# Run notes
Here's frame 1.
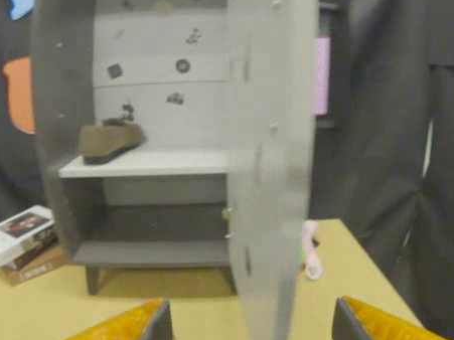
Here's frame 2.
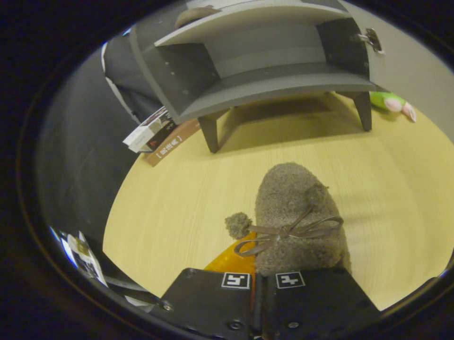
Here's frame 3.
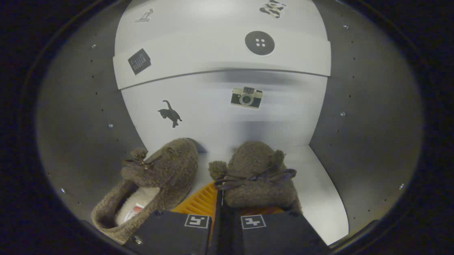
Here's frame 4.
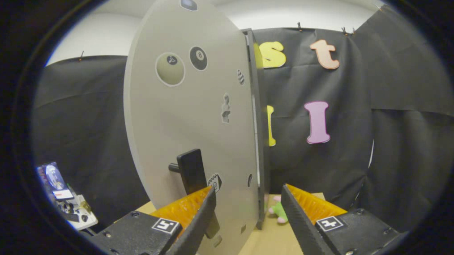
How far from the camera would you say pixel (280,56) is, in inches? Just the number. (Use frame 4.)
33.6
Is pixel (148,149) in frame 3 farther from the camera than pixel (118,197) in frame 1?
No.
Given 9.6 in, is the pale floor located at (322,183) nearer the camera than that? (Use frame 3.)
Yes.
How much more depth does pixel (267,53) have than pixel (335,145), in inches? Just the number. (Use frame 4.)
5.1
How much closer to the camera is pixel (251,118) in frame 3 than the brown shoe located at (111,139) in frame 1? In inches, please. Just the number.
17.6
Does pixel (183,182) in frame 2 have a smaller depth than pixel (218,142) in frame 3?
No.
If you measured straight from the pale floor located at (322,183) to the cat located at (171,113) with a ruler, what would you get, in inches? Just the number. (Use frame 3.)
10.9
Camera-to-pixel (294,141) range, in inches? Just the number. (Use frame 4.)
35.3
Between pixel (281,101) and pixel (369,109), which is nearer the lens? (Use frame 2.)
pixel (369,109)
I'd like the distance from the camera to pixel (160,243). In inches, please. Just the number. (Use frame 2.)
8.6
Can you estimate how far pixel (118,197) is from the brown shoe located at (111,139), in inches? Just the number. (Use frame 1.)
10.5
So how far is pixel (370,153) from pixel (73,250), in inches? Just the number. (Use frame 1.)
40.1
